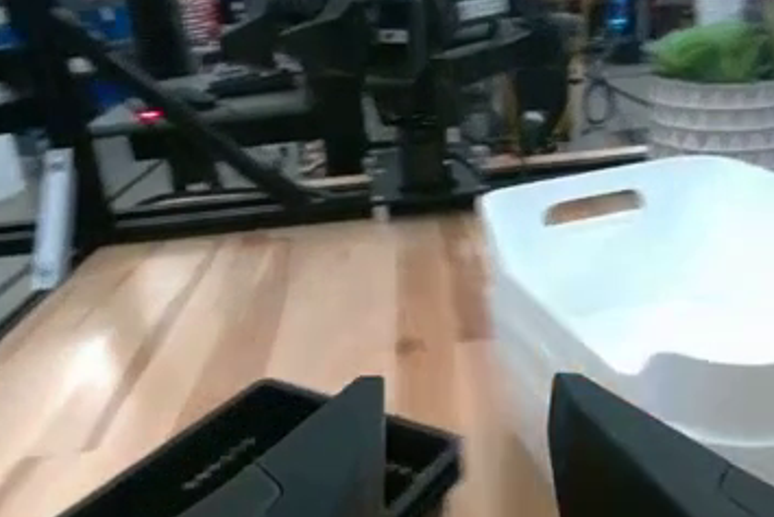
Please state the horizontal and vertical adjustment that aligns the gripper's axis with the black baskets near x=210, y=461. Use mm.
left by 96 mm, down by 130 mm
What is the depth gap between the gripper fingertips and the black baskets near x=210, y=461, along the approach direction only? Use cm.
roughly 17.2 cm
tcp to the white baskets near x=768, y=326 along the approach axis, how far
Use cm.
roughly 24.4 cm
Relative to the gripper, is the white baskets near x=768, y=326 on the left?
no
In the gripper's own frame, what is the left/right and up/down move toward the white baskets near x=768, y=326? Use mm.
right by 185 mm, down by 95 mm
